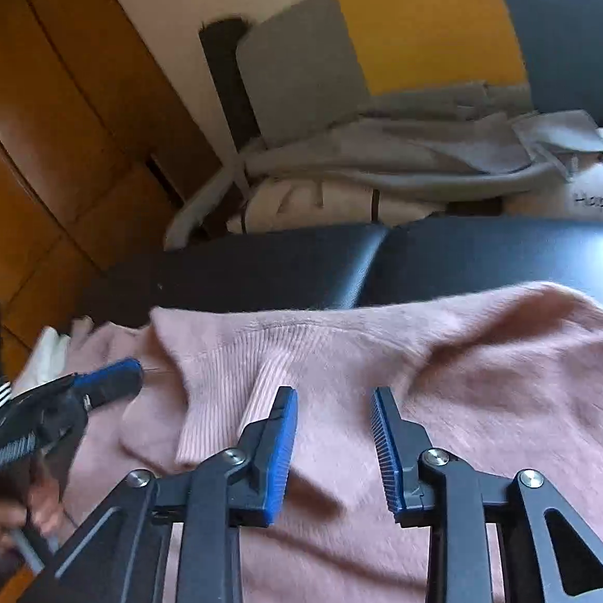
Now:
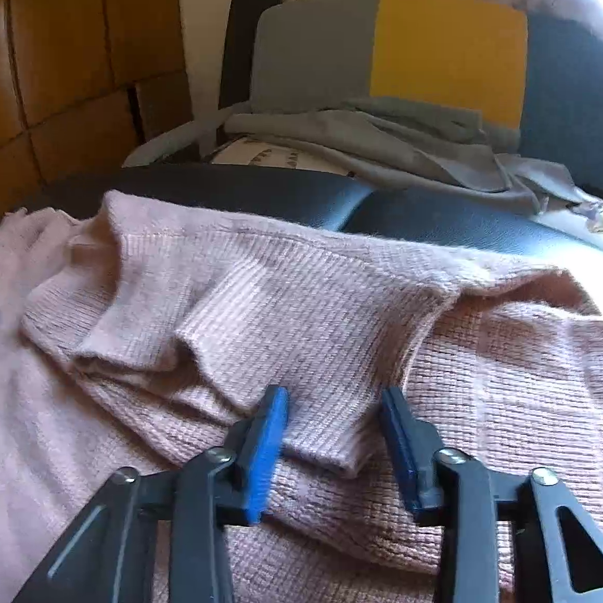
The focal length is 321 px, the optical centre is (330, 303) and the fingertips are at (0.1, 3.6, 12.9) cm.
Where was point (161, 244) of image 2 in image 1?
[212, 359]
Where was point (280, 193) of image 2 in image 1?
[299, 266]
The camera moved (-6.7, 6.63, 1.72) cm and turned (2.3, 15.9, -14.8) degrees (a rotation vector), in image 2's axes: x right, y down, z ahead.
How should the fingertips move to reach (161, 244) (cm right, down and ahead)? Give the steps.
Match in image 1: (212, 359)
Lens distortion: too large to triangulate
Depth ~ 19.0 cm
Right of the camera ~ -11.2 cm
Down from the camera ~ -3.9 cm
Offset = (right, down, depth) - fingertips = (-11.2, -3.9, 19.0) - (0.1, 3.6, 12.9) = (-11.3, -7.5, 6.1) cm
Is that point where the fingertips would close? no
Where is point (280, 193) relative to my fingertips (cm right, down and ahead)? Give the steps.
Match in image 1: (299, 266)
Lens distortion: small
Without the rotation = (299, 266) rotated by (-2.3, -15.9, 14.8) degrees = (215, 258)
Parallax in x = 215 - 280 = -65 px
Pixels from centre = 215 - 330 = -115 px
Depth = (focal length * move right - pixels from centre * move ahead) / parallax = (321 * (-6.7) - (-115) * 1.72) / (-65) = (-2150.7 - (-197.8)) / (-65) = -1952.9 / (-65) = 30.0 cm
Right of the camera ~ -4.9 cm
Down from the camera ~ -10.8 cm
Offset = (right, down, depth) - fingertips = (-4.9, -10.8, 30.0) - (0.1, 3.6, 12.9) = (-5.0, -14.4, 17.1) cm
Is that point where the fingertips would close? no
